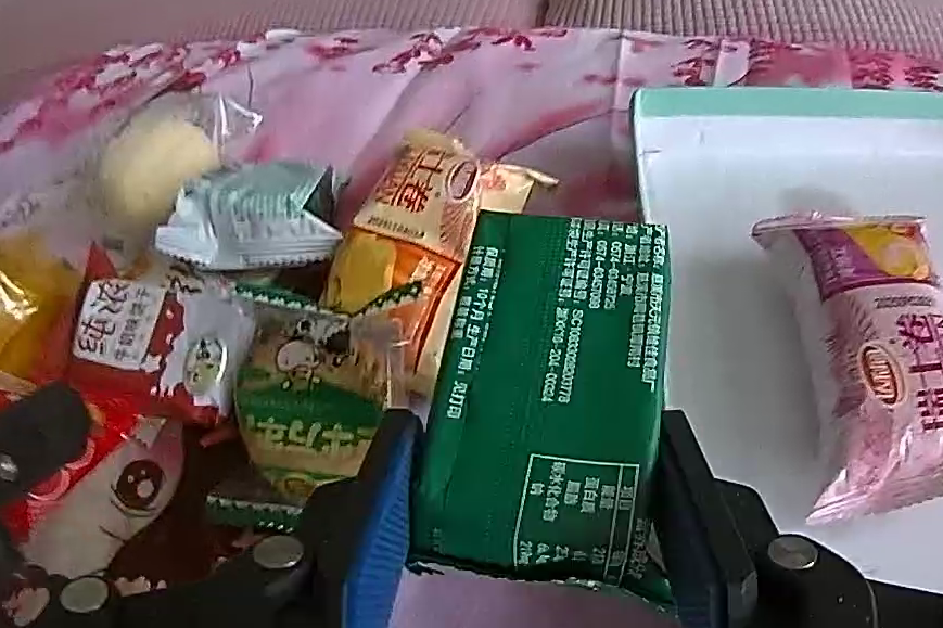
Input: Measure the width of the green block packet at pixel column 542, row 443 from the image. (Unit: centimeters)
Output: 4.0 centimeters.
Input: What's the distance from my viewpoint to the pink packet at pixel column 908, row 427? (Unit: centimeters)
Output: 14.4 centimeters.
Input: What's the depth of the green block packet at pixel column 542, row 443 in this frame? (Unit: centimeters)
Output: 10.9 centimeters.
